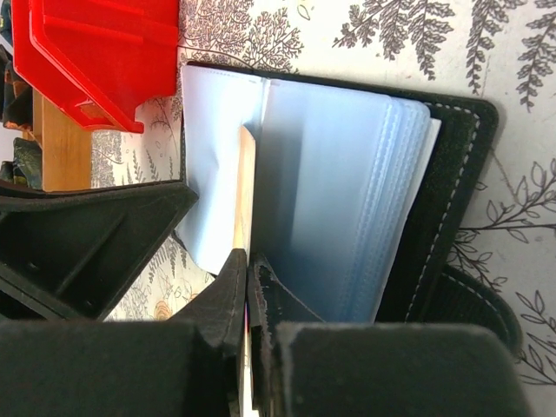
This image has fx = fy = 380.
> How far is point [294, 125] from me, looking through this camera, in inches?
5.2 inches
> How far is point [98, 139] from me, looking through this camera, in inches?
14.9 inches
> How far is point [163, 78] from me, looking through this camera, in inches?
8.7 inches
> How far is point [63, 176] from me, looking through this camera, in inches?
15.3 inches
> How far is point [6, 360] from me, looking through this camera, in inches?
1.2 inches
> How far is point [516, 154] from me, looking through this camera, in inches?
3.5 inches
